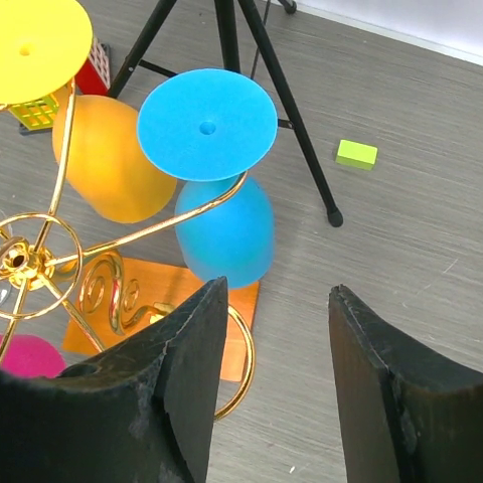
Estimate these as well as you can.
Input: from the fingertips, is the tripod under 50 cm away
(yes/no)
Output: Yes
